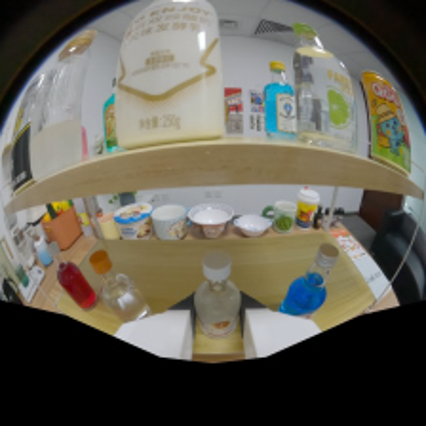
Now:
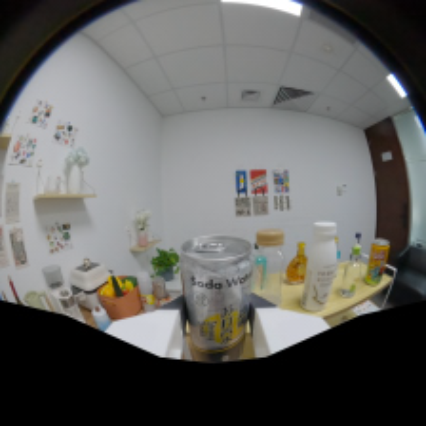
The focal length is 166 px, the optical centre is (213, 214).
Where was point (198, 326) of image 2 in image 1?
moved
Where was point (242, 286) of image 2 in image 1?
moved
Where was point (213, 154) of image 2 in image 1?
hidden
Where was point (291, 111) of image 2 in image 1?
[276, 42]
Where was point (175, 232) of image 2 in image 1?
hidden
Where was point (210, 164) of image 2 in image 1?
hidden
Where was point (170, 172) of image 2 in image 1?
hidden
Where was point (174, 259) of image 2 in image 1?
hidden
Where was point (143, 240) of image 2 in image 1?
hidden
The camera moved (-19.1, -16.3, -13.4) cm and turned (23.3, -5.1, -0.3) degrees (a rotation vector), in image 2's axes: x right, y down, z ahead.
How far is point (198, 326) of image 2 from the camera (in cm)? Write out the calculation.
Same point in image 1: it moved, so can't triangulate
Depth ≈ 9.6 cm
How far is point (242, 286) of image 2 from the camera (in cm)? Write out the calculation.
Same point in image 1: it moved, so can't triangulate
Depth ≈ 9.5 cm
